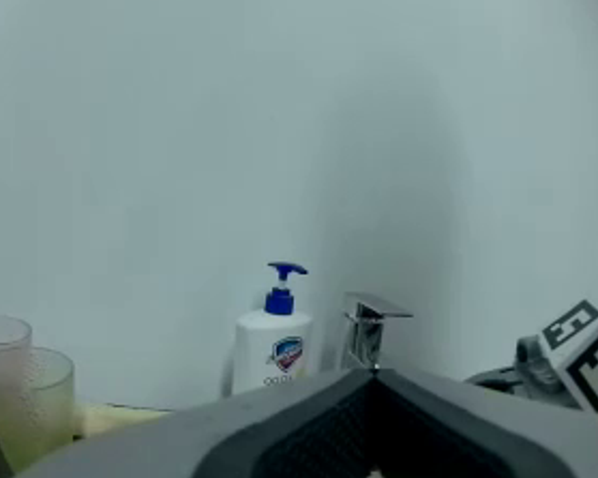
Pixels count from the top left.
the camera and pixel (x=283, y=331) less than 40 cm apart?
(A) No
(B) Yes
(B) Yes
What's the camera's distance to pixel (x=198, y=26)?
(A) 25.7 cm
(B) 36.1 cm
(B) 36.1 cm
Depth reading at pixel (x=136, y=241)?
(A) 17.8 cm
(B) 36.9 cm
(B) 36.9 cm
Pixel (x=76, y=153) is it farther from camera than pixel (x=489, y=78)?
(A) Yes
(B) No
(B) No
In this picture, how far from the camera is pixel (x=453, y=326)?
(A) 49.2 cm
(B) 90.8 cm
(A) 49.2 cm
